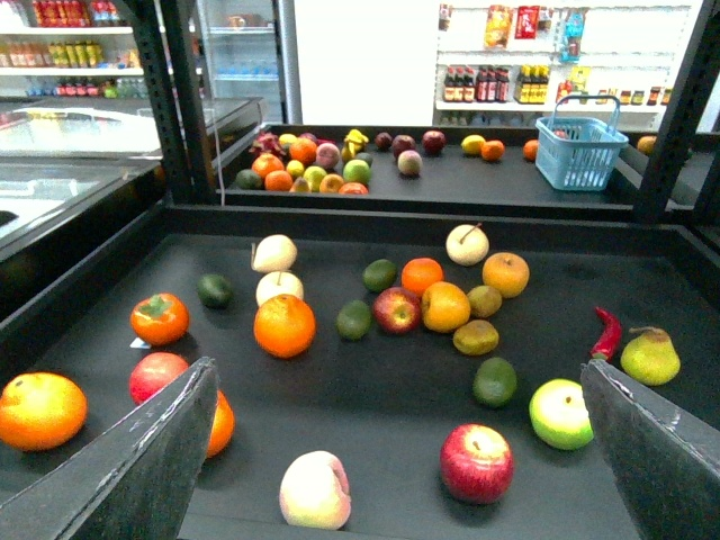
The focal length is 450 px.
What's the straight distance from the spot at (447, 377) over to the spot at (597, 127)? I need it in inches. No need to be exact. 50 in
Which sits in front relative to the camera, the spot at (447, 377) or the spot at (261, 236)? The spot at (447, 377)
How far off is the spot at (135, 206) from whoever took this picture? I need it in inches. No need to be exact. 39 in
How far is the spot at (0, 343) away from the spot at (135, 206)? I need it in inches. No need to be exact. 17 in
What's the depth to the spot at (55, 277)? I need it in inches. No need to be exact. 31 in
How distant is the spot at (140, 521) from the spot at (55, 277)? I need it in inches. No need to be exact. 35 in
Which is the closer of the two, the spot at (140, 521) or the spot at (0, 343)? The spot at (140, 521)
